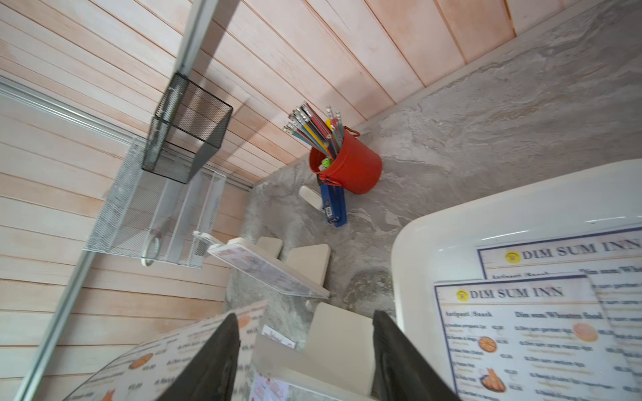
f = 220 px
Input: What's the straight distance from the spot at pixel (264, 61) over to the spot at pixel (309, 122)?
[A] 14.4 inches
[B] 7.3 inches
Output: [B]
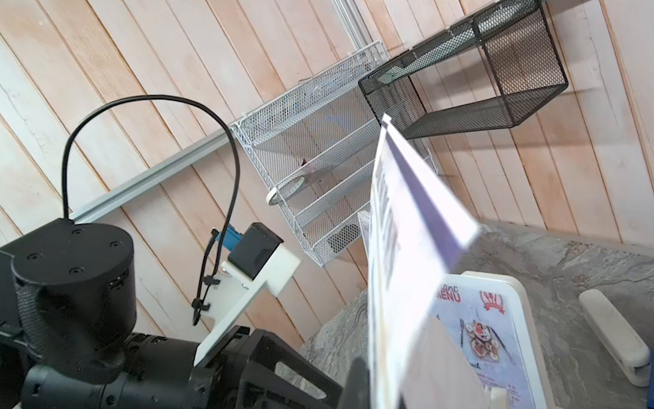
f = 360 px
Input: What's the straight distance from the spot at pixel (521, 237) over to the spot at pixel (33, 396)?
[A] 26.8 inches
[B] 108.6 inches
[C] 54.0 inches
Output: [A]
